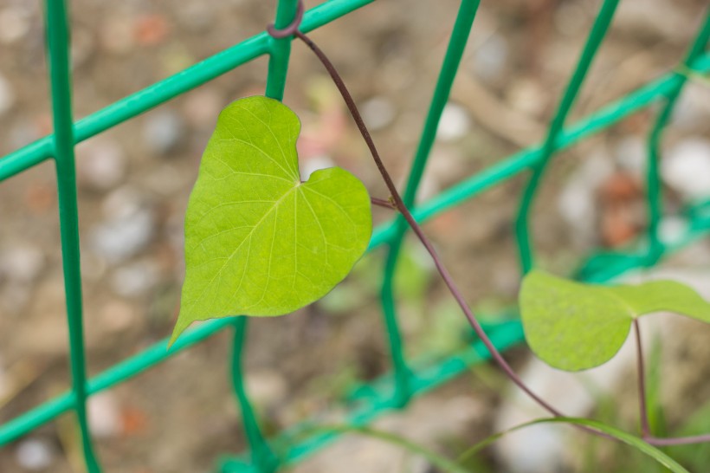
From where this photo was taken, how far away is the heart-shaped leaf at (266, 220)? 11.9 in
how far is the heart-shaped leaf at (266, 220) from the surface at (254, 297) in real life 0.8 in
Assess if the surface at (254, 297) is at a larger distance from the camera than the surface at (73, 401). No
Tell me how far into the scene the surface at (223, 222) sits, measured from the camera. 11.8 in
